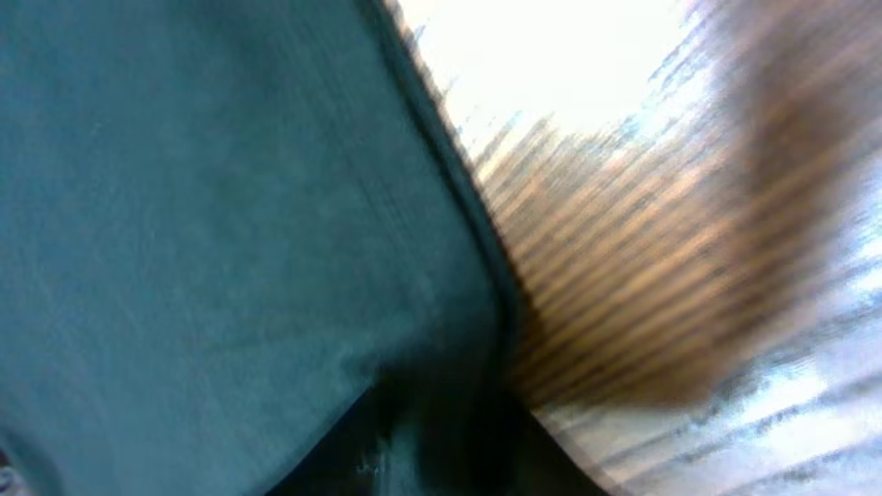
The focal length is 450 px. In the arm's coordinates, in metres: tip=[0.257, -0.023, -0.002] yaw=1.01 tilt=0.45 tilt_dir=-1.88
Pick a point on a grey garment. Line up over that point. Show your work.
Grey garment: pixel (243, 263)
Where the gripper would land: (436, 410)
Offset right in the picture: about -0.052 m
Offset up in the picture: about 0.021 m
Picture right, in the arm's axes = (cos(yaw), sin(yaw)) = (cos(1.01), sin(1.01)) = (0.532, 0.847)
Picture up, in the arm's axes = (-sin(yaw), cos(yaw)) = (-0.847, 0.532)
Move = offset right * picture right + offset up * picture up = -0.052 * (0.532, 0.847) + 0.021 * (-0.847, 0.532) = (-0.045, -0.033) m
Target = tip + move = (0.257, -0.023) + (-0.045, -0.033) = (0.212, -0.056) m
Length of the move = sqrt((-0.045)^2 + (-0.033)^2) = 0.056 m
Lined up before the move (within 0.02 m)? 0.056 >= 0.02, so no
